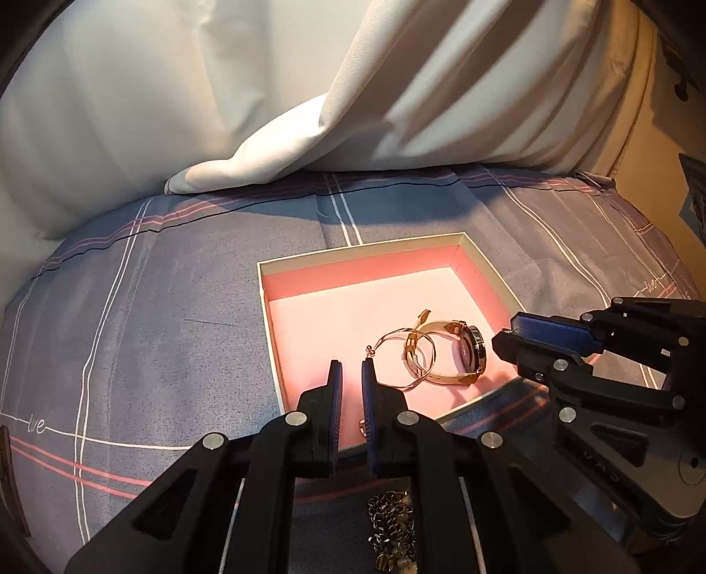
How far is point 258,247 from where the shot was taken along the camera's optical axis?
10.93 inches

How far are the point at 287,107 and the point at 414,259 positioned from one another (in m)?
0.241

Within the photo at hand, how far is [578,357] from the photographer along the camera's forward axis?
0.286ft

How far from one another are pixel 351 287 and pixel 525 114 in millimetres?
401

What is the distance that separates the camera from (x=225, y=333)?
0.213m

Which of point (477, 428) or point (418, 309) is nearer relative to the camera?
point (477, 428)

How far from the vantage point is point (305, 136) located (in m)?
0.218

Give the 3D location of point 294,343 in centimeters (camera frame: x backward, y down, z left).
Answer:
(-21.5, 3.7, 4.7)

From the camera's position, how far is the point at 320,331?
0.735ft

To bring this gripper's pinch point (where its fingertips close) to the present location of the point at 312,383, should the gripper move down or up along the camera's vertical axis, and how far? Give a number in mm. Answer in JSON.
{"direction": "down", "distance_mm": 30}

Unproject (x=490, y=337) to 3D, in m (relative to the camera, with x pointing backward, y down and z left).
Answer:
(-0.230, 0.037, -0.129)

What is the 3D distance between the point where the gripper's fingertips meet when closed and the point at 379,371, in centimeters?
8.1

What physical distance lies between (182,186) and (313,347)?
32.0 centimetres

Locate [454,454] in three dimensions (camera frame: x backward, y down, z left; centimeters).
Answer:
(-6.4, 4.4, -2.9)

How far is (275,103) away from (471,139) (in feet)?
0.896

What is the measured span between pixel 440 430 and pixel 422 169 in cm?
41.7

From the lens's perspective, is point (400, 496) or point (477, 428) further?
point (477, 428)

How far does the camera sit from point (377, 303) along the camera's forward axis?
24.6 centimetres

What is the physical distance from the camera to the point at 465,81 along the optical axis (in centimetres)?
22.8

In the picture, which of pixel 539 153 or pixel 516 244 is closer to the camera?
pixel 516 244

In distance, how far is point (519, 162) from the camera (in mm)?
435

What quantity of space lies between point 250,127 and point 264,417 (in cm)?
36.8

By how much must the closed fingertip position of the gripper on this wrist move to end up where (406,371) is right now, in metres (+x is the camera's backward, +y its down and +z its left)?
(-0.075, 0.024, -0.042)

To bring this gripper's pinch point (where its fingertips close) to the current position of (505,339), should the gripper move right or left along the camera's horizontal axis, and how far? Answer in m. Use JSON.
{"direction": "right", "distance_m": 0.081}

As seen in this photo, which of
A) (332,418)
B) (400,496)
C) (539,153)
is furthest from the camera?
(539,153)

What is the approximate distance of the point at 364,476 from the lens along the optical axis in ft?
0.503

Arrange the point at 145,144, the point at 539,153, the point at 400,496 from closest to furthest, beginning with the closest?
the point at 400,496 → the point at 145,144 → the point at 539,153
